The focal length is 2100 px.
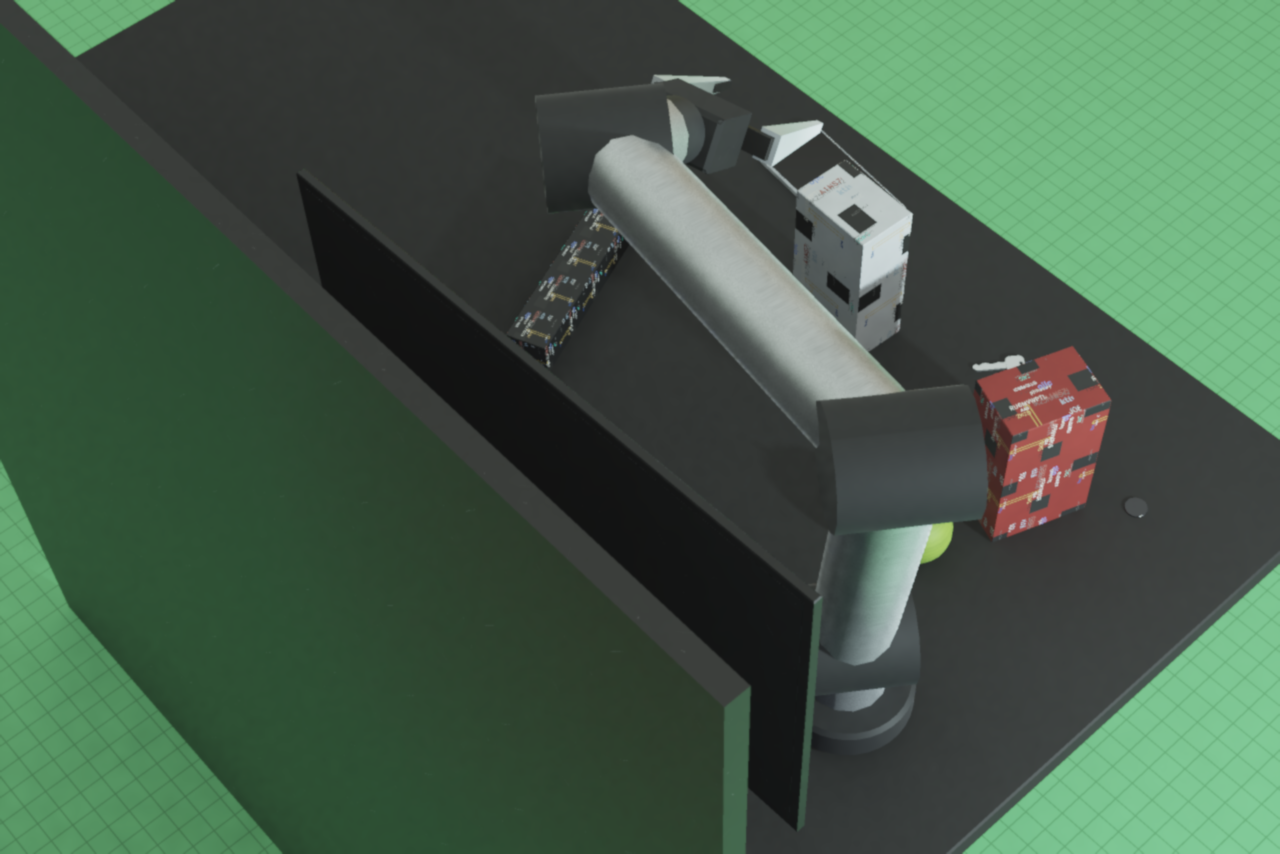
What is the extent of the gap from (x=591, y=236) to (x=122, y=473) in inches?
20.81

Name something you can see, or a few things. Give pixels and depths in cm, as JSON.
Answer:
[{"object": "box", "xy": [853, 252], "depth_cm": 193.9}]

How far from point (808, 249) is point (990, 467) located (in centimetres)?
29.0

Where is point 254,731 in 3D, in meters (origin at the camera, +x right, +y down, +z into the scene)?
(-0.436, 0.344, 2.371)

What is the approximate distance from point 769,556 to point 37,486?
147.1 cm

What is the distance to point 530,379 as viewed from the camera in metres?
1.46

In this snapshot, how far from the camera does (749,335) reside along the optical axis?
1476mm

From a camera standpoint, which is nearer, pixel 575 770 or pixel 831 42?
pixel 575 770

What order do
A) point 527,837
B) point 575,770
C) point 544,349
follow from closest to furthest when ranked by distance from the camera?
point 575,770, point 527,837, point 544,349

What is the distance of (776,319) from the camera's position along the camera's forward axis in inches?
57.71

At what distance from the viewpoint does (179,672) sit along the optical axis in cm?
254.3

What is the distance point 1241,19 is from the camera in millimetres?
3618

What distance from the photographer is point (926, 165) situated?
3433 millimetres

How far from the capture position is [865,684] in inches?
68.14

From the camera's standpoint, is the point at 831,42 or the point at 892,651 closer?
the point at 892,651

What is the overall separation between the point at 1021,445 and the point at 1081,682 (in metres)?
0.22

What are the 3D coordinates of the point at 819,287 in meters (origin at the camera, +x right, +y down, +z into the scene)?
(0.174, -0.135, 2.029)

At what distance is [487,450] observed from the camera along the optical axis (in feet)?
4.16
